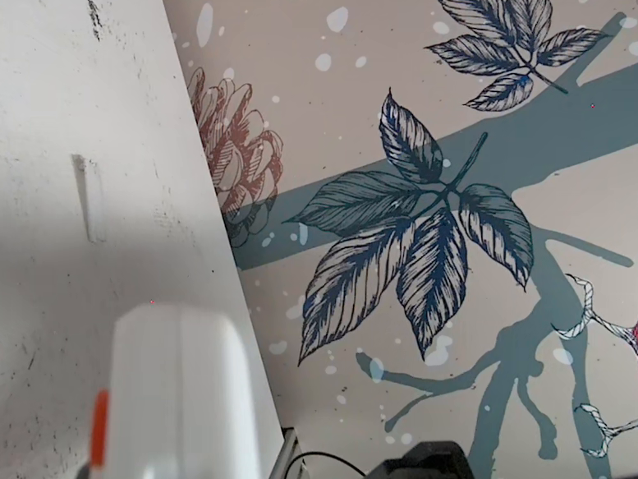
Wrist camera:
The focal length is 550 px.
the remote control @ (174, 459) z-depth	6.7 centimetres
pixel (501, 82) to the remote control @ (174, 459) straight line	79.2 centimetres
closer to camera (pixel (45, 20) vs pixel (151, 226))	pixel (45, 20)
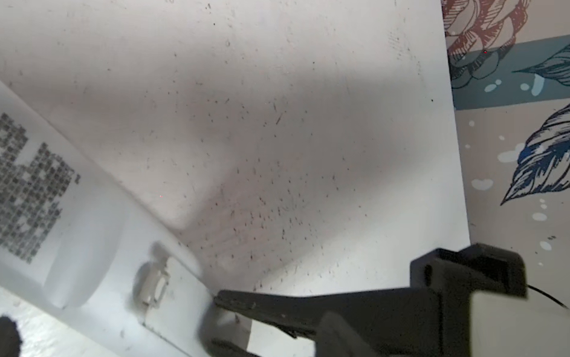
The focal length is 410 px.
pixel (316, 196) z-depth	33.0 centimetres
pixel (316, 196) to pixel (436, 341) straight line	17.0 centimetres
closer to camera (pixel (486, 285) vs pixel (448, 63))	pixel (486, 285)
